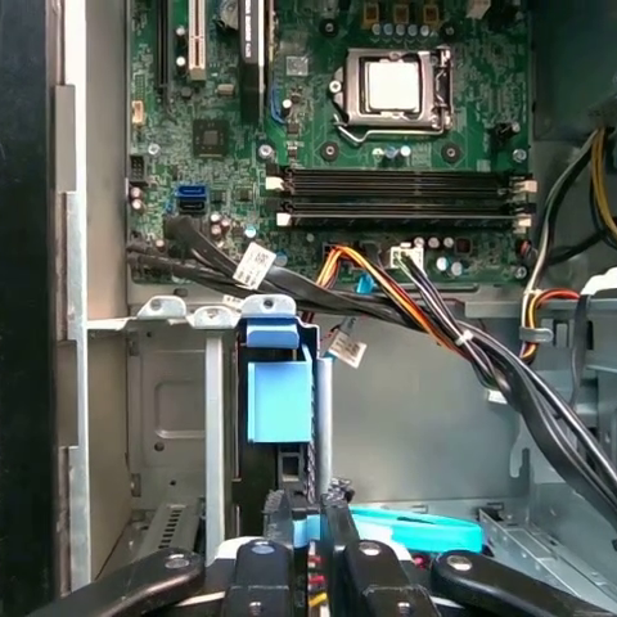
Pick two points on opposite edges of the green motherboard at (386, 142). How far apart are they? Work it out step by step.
Physical size ≈ 24.2 cm
Edges: (131, 137), (528, 145)
Size in the image = √((528 - 131)² + (145 - 137)²) = 397 px
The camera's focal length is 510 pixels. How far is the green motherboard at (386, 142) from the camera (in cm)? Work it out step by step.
Depth = focal length × physical size / size in the image = 510 × 24.2 / 397 = 31.1 cm
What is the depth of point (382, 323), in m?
0.326
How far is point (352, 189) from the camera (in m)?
0.297
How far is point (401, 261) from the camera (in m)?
0.280
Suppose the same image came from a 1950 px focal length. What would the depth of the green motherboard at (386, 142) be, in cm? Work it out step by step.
Depth = focal length × physical size / size in the image = 1950 × 24.2 / 397 = 118.9 cm
